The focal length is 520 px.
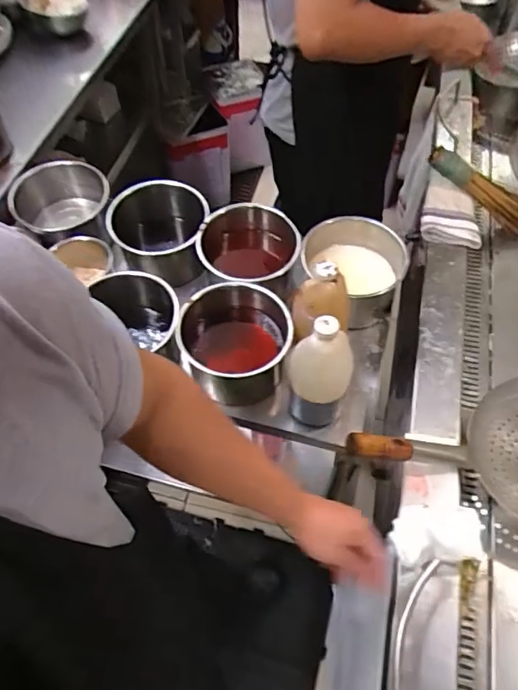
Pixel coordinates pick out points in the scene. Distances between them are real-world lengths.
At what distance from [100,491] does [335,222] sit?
74.2cm

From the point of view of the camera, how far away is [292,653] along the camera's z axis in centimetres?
124.1

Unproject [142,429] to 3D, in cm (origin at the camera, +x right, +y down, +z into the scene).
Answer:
(-11.6, 8.4, 51.4)

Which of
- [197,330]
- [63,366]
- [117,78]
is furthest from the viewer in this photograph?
[117,78]

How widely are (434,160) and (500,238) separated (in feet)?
0.805

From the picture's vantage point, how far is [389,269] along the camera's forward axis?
0.974m

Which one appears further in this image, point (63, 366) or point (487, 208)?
point (487, 208)

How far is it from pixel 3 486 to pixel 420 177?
146.1 centimetres

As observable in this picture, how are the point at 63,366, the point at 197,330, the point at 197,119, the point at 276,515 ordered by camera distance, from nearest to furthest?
the point at 63,366, the point at 276,515, the point at 197,330, the point at 197,119

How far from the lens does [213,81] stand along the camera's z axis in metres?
2.084

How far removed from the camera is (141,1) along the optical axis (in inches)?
54.15

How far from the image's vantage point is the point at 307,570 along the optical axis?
4.488 ft

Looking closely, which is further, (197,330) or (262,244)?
(262,244)

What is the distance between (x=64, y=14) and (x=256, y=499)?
4.005 feet

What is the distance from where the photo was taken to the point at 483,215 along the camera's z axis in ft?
3.766

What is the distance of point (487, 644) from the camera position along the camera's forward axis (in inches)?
29.57

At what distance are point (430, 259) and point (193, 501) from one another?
95.5 centimetres

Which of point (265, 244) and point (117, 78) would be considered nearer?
point (265, 244)

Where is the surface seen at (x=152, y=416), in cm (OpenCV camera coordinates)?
(-10.4, 7.0, 50.8)

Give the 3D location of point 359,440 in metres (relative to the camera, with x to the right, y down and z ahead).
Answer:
(0.139, 0.132, 0.714)

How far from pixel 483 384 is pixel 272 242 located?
47.9 centimetres

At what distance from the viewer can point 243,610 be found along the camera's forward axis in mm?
1305

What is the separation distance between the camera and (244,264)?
1049 millimetres
